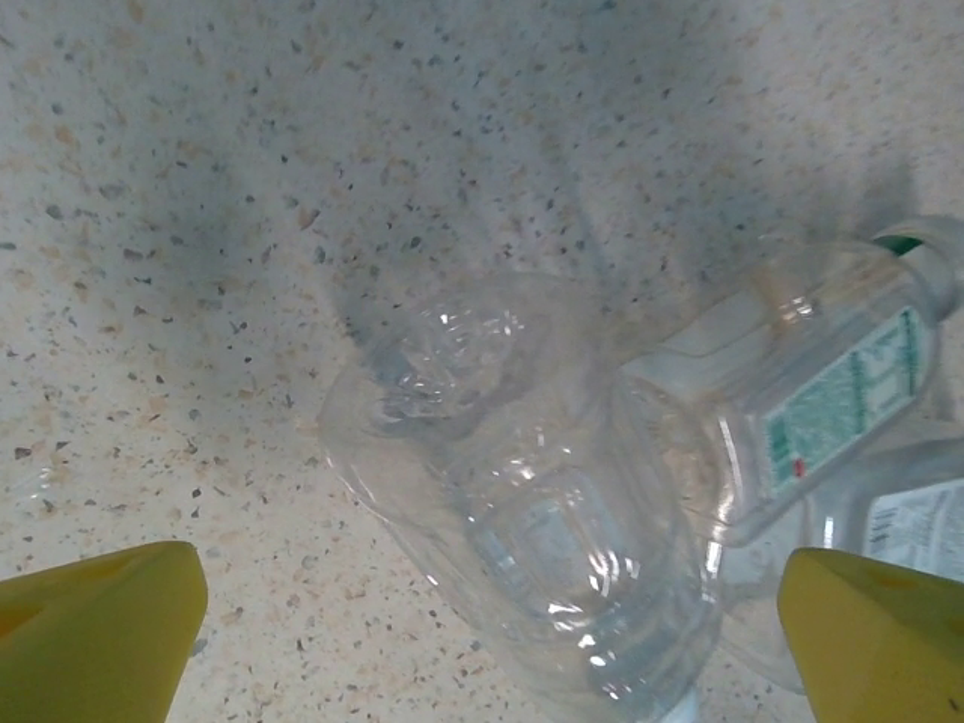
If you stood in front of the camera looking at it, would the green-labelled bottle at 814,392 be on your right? no
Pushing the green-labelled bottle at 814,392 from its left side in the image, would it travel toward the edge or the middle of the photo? the edge
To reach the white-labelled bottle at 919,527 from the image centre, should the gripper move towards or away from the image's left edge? away from
